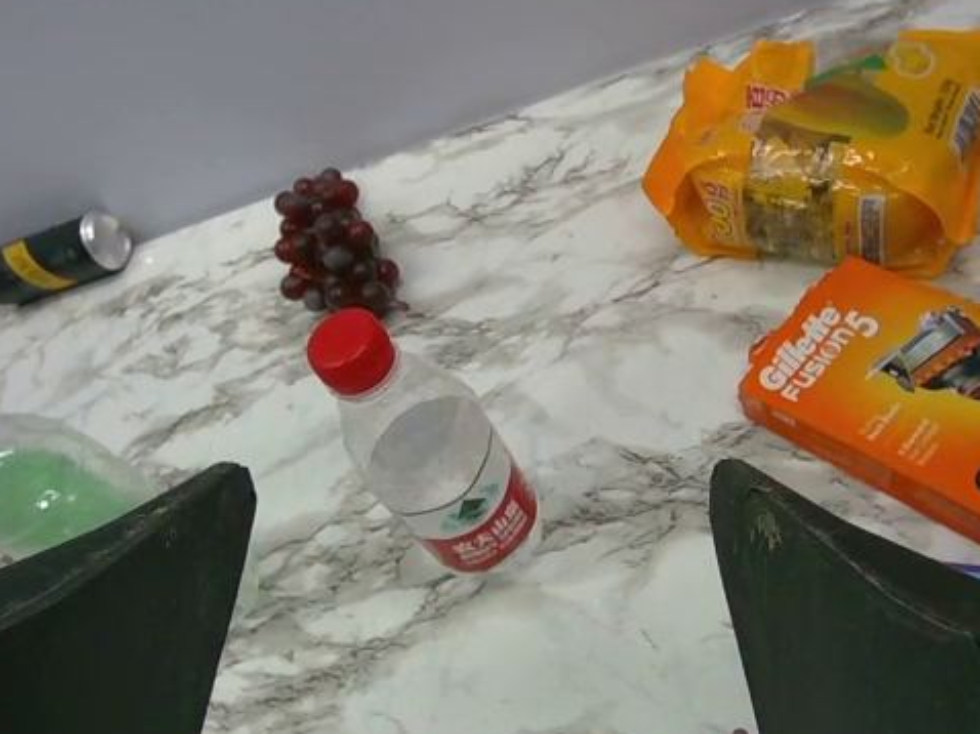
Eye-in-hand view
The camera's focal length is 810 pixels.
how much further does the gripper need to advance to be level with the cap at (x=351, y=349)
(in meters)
0.122m
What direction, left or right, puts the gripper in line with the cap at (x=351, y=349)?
left
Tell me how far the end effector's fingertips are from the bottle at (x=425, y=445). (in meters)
0.193m
